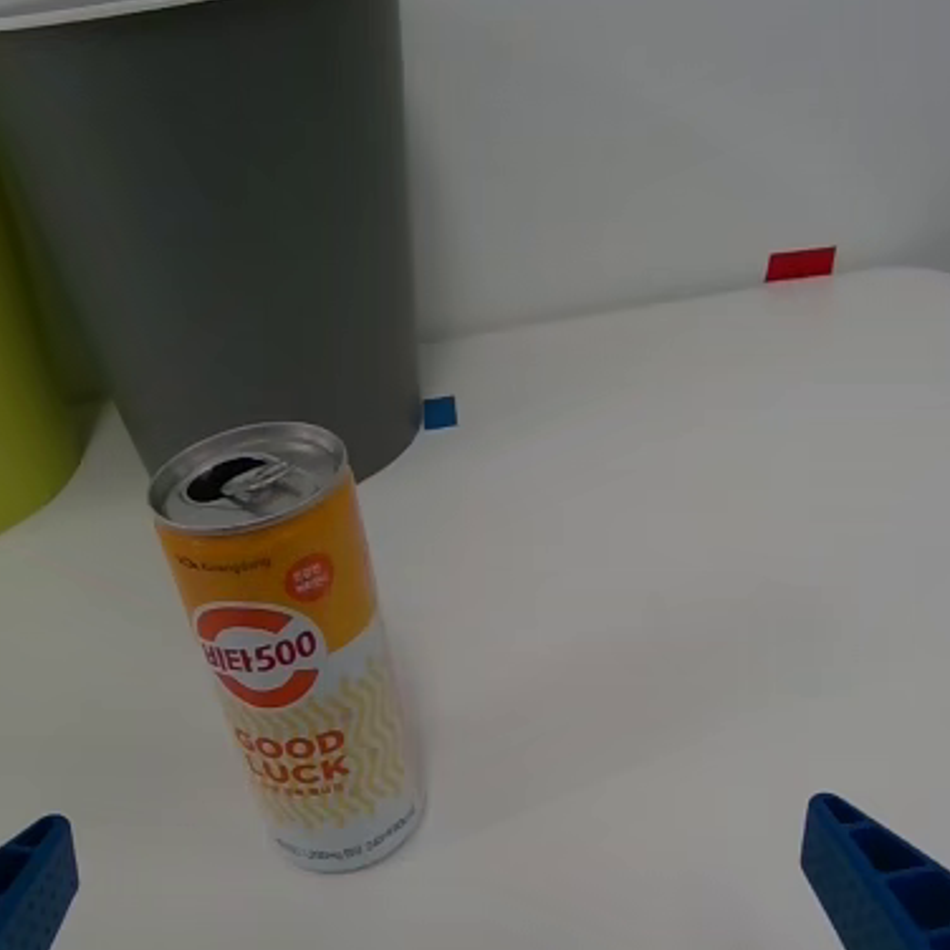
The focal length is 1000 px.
the can end-to-end length (millimeters): 139
the can - width (millimeters): 47
the gray bin z-depth (millimeters): 407
the can depth (millimeters): 256
